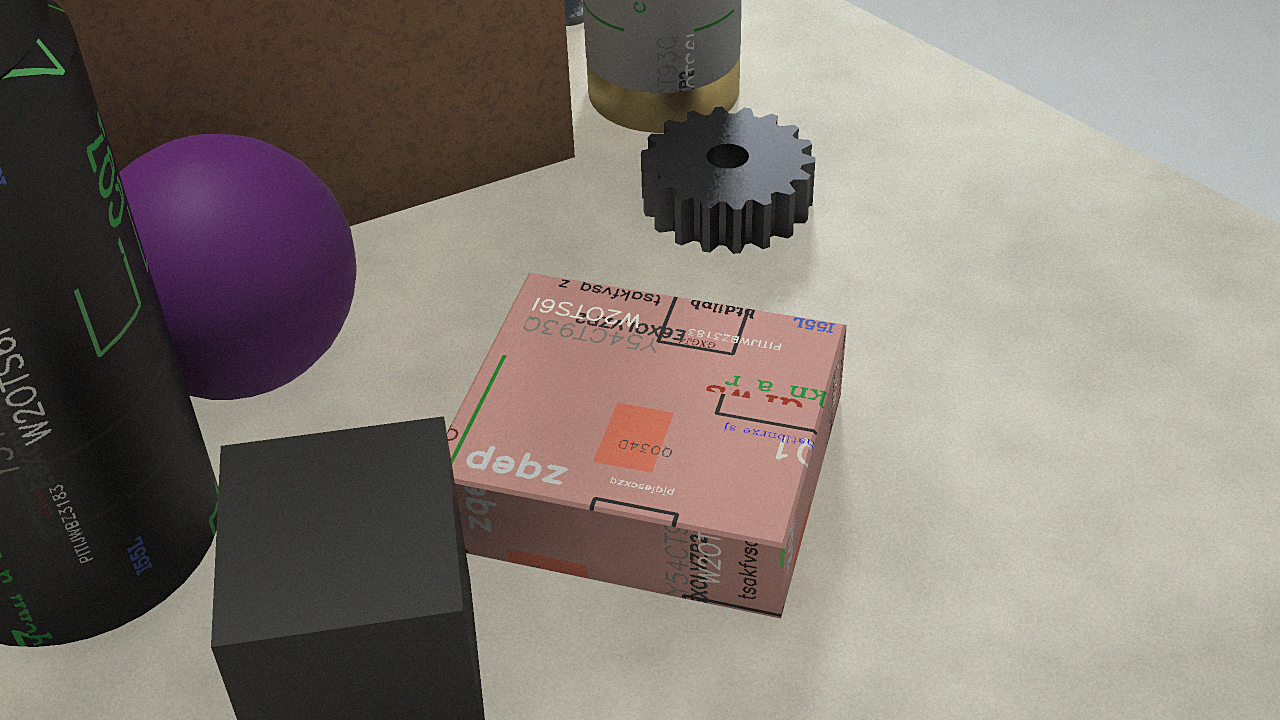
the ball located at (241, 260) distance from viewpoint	0.366 m
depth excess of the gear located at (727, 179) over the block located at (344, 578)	0.152 m
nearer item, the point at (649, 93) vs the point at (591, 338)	the point at (591, 338)
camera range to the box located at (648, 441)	0.359 m
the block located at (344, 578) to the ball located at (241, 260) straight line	0.103 m
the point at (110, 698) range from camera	0.343 m
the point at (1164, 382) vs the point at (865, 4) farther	the point at (865, 4)
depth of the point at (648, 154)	0.458 m
